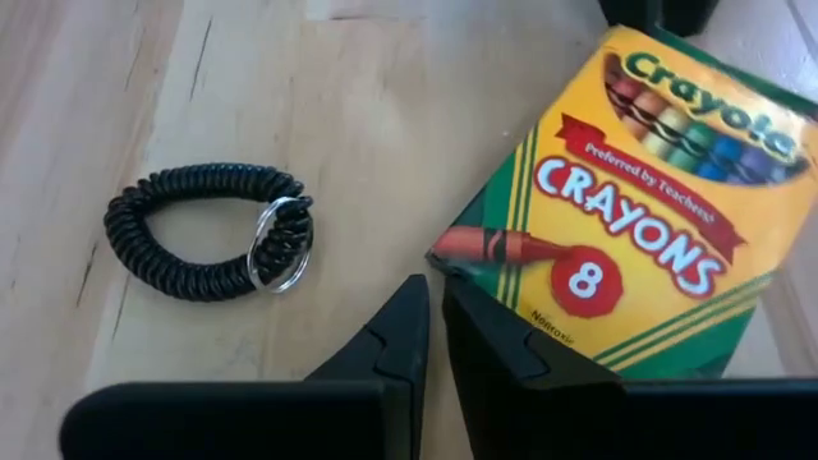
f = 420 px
Please state the horizontal and vertical adjustment that aligns the gripper's axis with the crayon box located at (623,234).
a. 4.3 centimeters to the left and 1.9 centimeters up
b. 4.3 centimeters to the right and 1.9 centimeters up
=> b
The crayon box located at (623,234) — depth?
a. 19.2 centimeters
b. 68.7 centimeters
c. 36.3 centimeters
d. 10.1 centimeters
=> d
